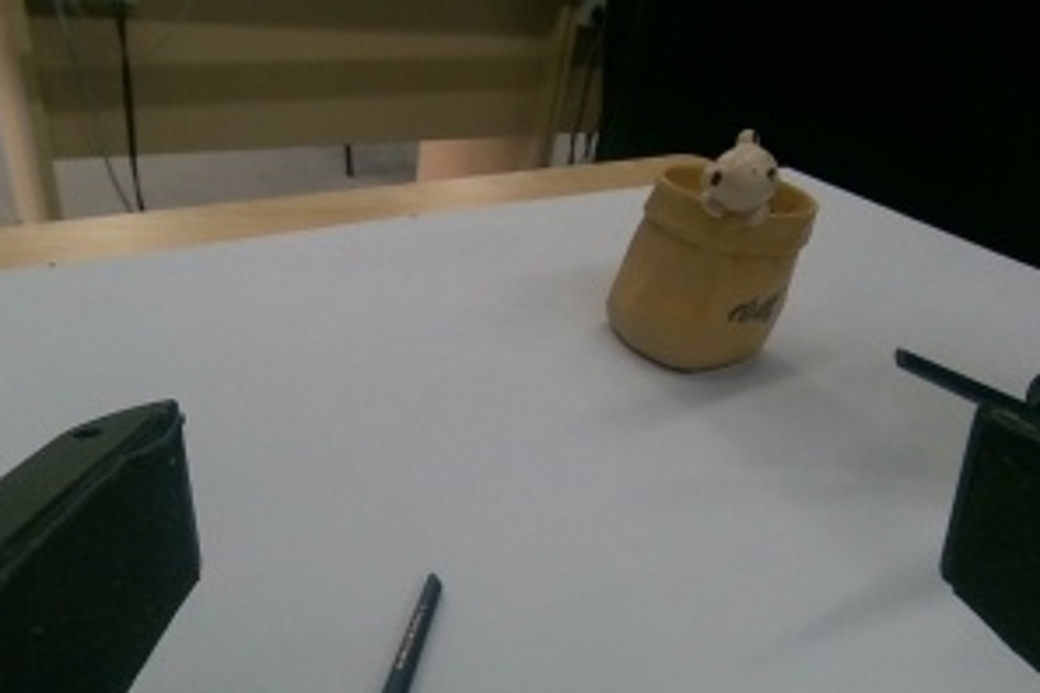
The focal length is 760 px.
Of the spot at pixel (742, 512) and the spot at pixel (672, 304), the spot at pixel (672, 304) is higher.
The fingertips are 11 cm off the work surface.
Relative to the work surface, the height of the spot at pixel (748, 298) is 4 cm.
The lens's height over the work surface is 17 cm.
